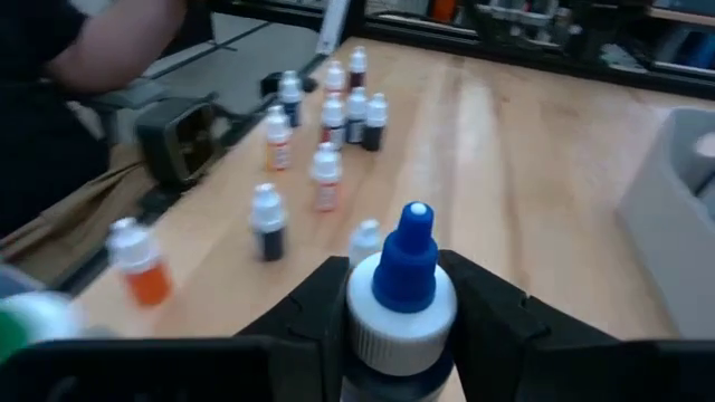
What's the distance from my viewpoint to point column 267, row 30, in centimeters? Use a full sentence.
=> Point column 267, row 30 appears at a camera distance of 325.3 cm.
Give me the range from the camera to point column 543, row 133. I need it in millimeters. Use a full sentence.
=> Measured from the camera, point column 543, row 133 is 381 mm away.
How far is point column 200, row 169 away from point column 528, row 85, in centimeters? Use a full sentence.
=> The segment joining point column 200, row 169 and point column 528, row 85 has a length of 43.5 cm.
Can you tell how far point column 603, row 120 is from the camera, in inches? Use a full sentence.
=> Along the camera's viewing axis, point column 603, row 120 is 16.7 in out.
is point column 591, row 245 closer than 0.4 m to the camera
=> Yes
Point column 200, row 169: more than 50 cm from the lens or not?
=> No
